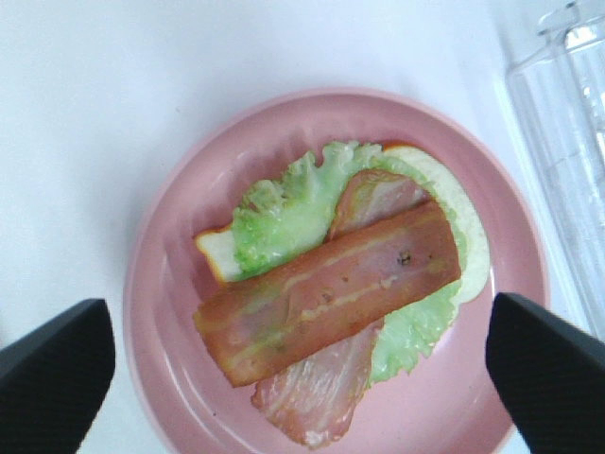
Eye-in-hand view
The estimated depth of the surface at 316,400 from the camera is 8.7 inches.
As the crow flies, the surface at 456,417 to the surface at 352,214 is 5.0 inches.
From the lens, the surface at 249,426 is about 9.2 inches away.
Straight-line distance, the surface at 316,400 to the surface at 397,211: 3.8 inches.
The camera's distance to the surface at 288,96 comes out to 8.4 inches.
